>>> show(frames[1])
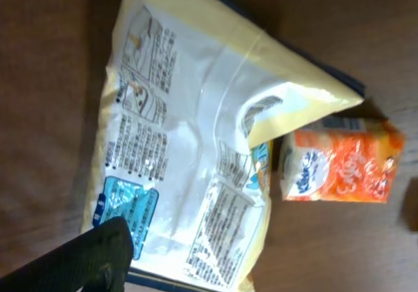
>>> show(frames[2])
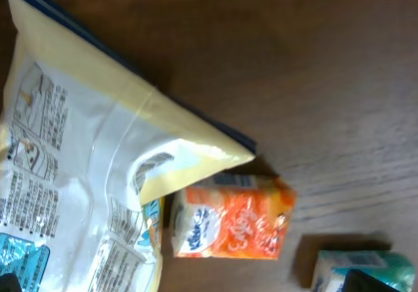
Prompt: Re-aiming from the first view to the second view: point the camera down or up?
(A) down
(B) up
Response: B

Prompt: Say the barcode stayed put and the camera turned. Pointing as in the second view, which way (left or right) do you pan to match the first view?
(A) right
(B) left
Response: B

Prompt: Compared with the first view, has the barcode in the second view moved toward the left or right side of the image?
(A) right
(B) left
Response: B

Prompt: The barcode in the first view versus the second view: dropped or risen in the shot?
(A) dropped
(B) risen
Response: B

